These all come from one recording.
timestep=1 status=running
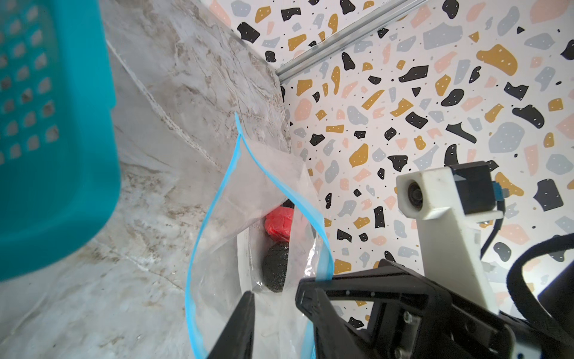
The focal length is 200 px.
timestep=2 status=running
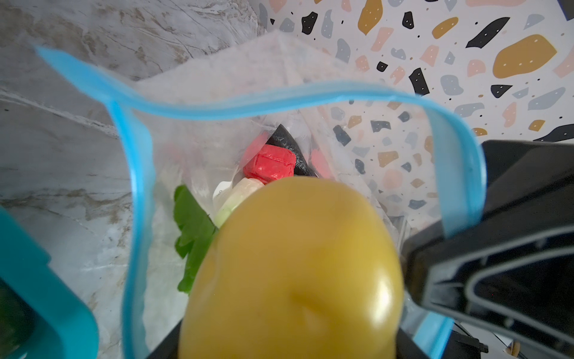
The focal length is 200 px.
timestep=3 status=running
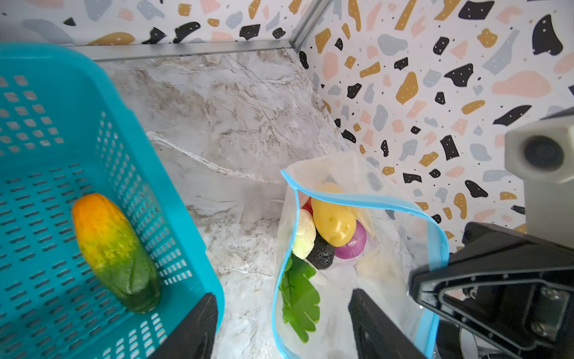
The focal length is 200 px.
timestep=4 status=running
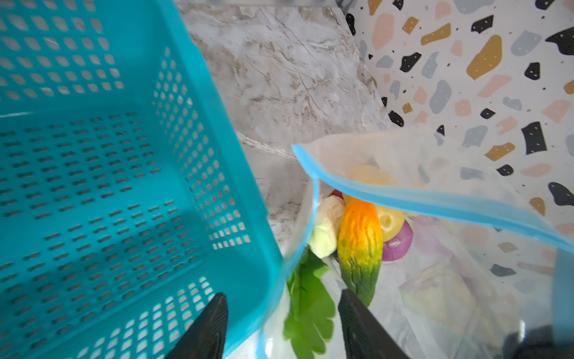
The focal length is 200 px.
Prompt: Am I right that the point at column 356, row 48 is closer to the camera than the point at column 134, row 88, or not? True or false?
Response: false

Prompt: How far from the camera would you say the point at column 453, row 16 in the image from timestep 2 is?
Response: 0.337 m

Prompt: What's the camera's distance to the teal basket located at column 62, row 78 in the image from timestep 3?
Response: 0.175 m

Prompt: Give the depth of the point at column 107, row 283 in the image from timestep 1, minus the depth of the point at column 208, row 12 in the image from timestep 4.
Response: -0.128 m

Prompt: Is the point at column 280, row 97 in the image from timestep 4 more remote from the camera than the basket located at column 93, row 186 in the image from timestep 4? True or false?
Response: true

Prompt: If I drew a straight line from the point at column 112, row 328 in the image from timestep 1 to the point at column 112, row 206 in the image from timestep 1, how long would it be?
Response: 0.134 m

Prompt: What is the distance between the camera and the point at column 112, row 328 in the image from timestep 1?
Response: 0.160 m

